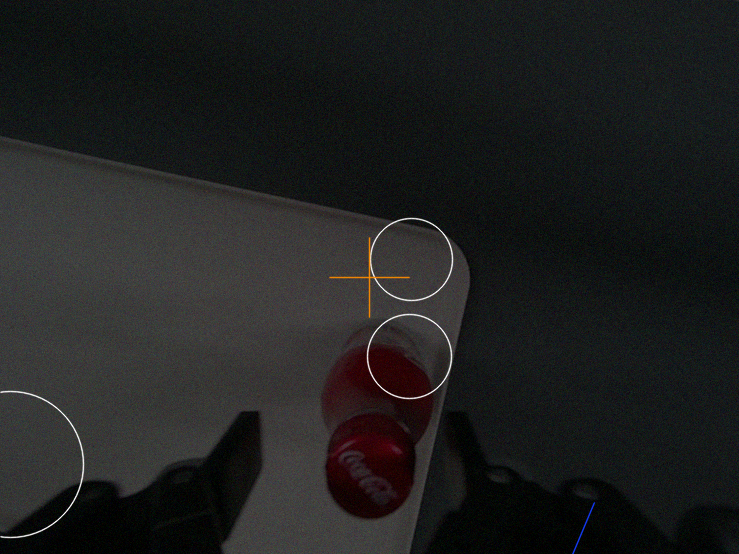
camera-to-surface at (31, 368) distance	12 in
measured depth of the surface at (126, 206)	12 in
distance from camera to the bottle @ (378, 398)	7 in
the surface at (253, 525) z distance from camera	12 in
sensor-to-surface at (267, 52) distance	12 in
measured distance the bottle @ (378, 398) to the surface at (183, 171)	9 in
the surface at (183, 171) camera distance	12 in
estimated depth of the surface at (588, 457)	12 in
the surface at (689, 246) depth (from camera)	12 in
